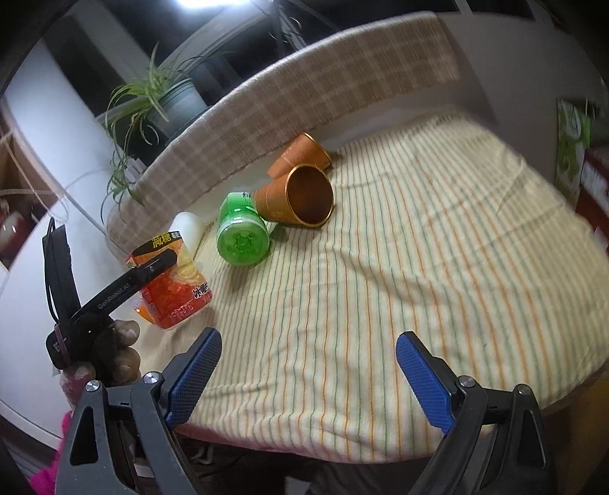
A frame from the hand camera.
- Verify: width of the orange cup seen at (301, 198) > 0.055 meters?
= yes
- In this picture, how far from the camera is the orange cup seen at (301, 198)? Give it in meters. Roughly is fine.
= 0.29
